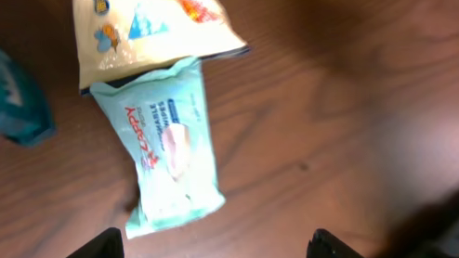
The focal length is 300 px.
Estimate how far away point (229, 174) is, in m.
0.27
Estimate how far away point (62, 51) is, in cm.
23.5
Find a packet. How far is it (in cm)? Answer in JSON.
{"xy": [154, 109], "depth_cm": 20.2}
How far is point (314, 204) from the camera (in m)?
0.29
